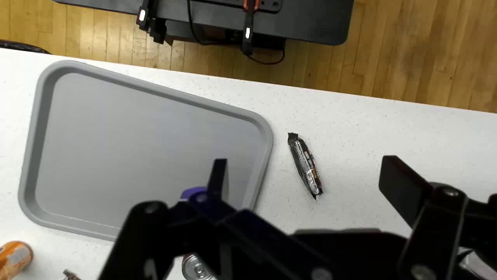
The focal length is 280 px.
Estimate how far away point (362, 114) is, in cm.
54.1
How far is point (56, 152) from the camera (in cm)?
51.1
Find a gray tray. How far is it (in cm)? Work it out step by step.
Position in the image: (128, 137)
Opposite edges: (28, 134), (255, 199)
Apparent span = sqrt((255 - 28)^2 + (199 - 134)^2) = 236 px
Real span: about 41.3 cm
Depth = focal length * real span / apparent span = 280 * 41.3 / 236 = 49.0 cm
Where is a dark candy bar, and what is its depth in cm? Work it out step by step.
Position in the image: (303, 156)
Opposite edges: (294, 133), (316, 195)
Apparent span = sqrt((316 - 294)^2 + (195 - 133)^2) = 66 px
Real span: about 12.6 cm
Depth = focal length * real span / apparent span = 280 * 12.6 / 66 = 53.5 cm
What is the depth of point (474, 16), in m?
1.36
